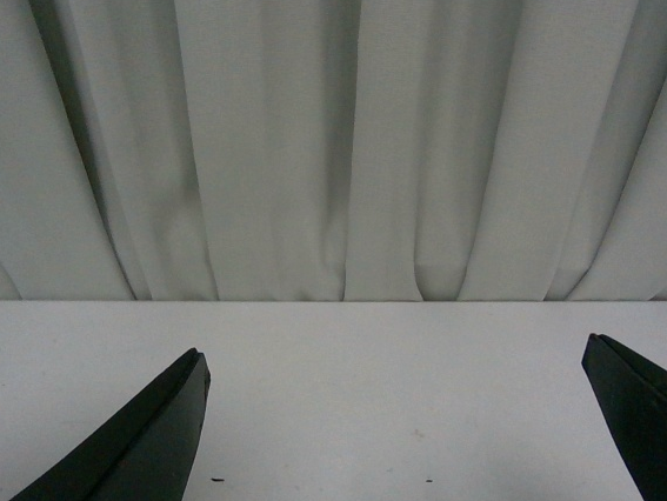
**Question:** Which sits closer to the camera, the spot at pixel (117, 102) or the spot at pixel (297, 340), in this frame? Format: JSON
**Answer:** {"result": "spot at pixel (117, 102)"}

**Question:** Which sits closer to the camera, the spot at pixel (25, 211) or the spot at pixel (541, 139), in this frame? Format: JSON
**Answer:** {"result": "spot at pixel (541, 139)"}

**Question:** Which sits closer to the camera, the spot at pixel (291, 66) or the spot at pixel (234, 271), in this frame? Format: JSON
**Answer:** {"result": "spot at pixel (291, 66)"}

**Question:** What's the depth to the spot at pixel (469, 244) (inches)? Format: JSON
**Answer:** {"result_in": 19.0}

